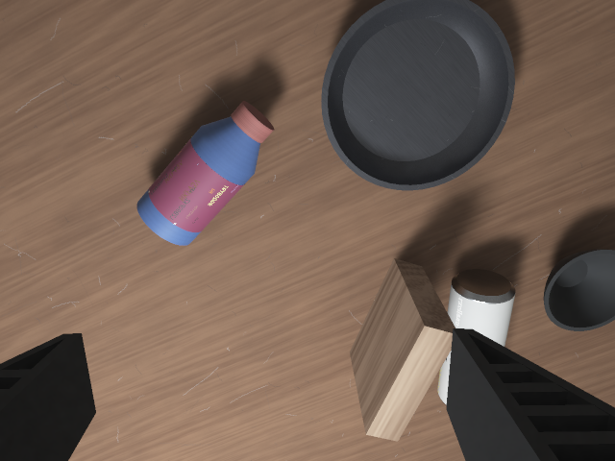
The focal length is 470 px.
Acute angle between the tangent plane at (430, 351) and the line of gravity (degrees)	90
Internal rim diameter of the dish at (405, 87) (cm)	13.2
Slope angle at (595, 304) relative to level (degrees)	55
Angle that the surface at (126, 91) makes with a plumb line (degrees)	90
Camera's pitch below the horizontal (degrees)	65
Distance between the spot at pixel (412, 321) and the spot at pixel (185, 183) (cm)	19.6
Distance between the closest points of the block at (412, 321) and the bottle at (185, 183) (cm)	15.1
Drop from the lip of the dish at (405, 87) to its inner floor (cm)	2.0
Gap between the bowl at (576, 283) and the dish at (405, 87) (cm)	12.1
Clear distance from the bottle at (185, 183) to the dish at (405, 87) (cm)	3.7
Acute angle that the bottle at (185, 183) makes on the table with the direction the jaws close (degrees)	46
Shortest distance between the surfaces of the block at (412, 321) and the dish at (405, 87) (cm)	7.4
